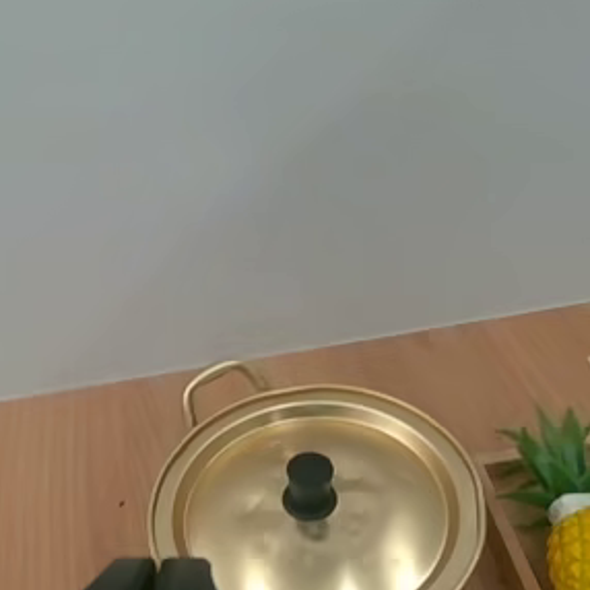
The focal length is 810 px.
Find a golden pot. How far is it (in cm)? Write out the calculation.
Position in the image: (329, 502)
Opposite edges: (154, 496), (475, 564)
Span in the image = √((475 - 154)² + (564 - 496)²) = 328 px
Real span ≈ 16.4 cm
Depth = focal length · real span / span in the image = 810 · 16.4 / 328 = 40.5 cm
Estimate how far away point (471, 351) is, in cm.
58.6
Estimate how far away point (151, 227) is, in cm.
51.4
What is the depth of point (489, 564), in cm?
45.6
